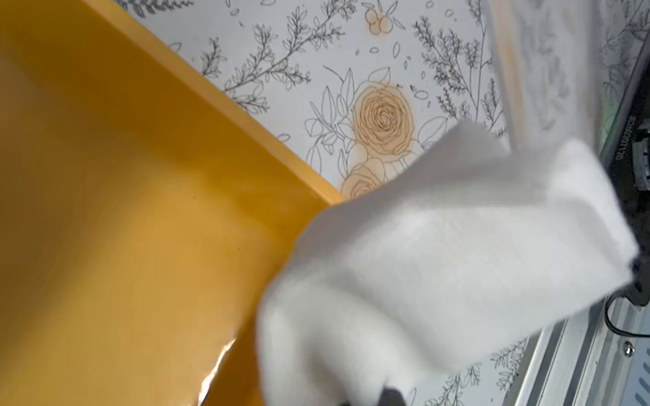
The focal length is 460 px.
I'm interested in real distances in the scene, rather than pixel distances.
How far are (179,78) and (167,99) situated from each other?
0.66 inches

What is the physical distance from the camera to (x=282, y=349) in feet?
0.32

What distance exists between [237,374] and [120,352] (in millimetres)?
46

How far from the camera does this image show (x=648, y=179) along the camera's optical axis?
32.8 cm

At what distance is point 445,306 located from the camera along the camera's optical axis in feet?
0.30

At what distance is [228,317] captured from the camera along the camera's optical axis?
0.667ft

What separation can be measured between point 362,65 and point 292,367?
0.18 m

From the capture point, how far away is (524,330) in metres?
0.09

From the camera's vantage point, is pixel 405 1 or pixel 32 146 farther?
pixel 405 1

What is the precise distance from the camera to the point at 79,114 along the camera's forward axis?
180 millimetres

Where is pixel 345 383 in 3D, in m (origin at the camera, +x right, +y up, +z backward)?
(0.004, -0.031, -0.092)

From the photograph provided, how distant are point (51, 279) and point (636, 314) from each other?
36.2 cm

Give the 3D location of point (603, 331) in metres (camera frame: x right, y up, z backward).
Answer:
(0.194, -0.082, -0.321)

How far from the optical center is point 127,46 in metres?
0.13

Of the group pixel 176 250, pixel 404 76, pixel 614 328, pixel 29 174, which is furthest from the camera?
pixel 614 328

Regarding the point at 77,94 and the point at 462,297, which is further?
the point at 77,94

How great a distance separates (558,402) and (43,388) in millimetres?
277

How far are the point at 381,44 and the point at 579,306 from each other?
18.8 centimetres

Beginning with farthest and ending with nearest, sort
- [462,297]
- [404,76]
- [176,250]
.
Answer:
[404,76] > [176,250] > [462,297]

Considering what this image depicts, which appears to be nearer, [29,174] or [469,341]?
[469,341]

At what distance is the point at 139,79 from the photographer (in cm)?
14.8

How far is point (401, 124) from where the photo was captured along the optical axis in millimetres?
251

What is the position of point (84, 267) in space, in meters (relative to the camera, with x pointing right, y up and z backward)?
(-0.086, -0.020, -0.180)
